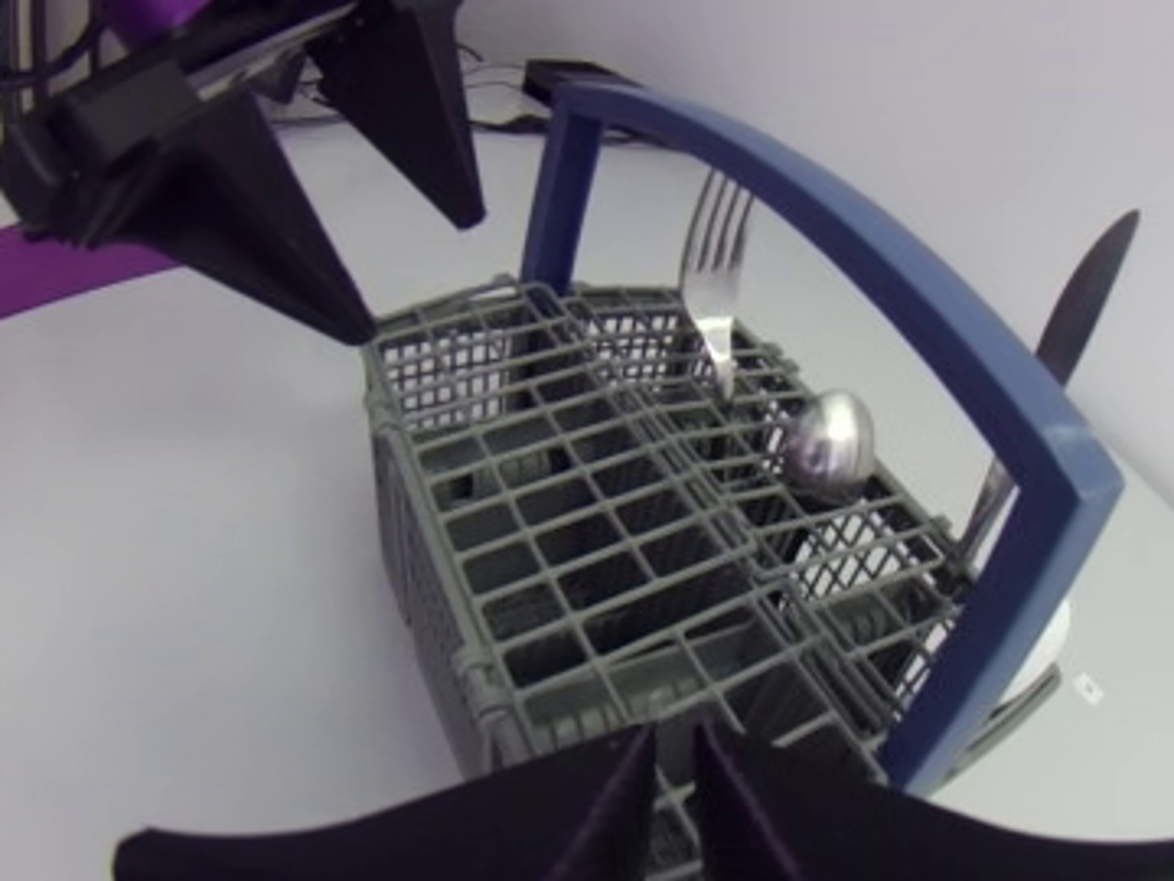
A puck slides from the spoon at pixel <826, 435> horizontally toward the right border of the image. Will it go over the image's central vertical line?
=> no
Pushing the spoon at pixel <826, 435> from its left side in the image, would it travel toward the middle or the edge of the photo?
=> the edge
